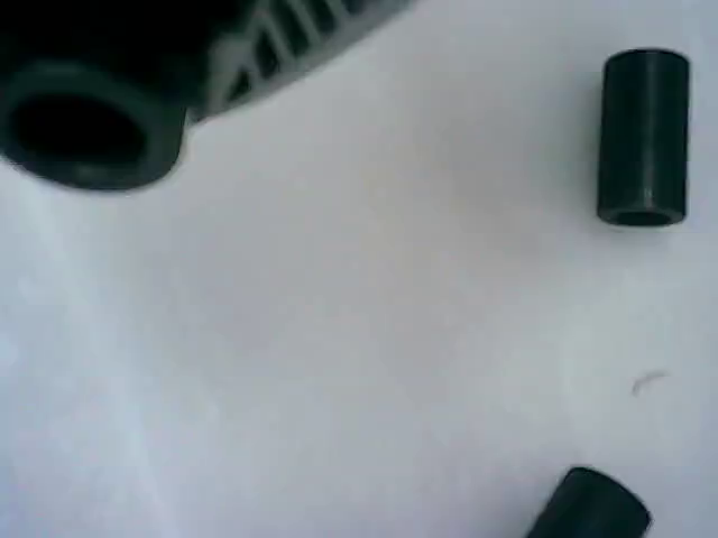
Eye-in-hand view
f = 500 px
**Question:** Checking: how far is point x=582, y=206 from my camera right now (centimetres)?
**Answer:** 18.9

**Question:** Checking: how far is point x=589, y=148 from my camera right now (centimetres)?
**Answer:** 18.6

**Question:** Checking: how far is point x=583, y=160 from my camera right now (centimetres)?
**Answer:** 18.7

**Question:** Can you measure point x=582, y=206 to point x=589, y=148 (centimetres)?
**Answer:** 2.1

